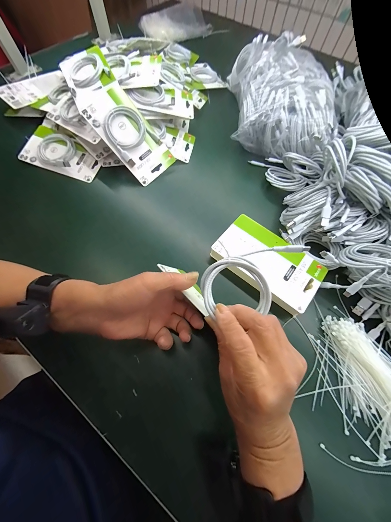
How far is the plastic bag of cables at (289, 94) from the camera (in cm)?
49.1
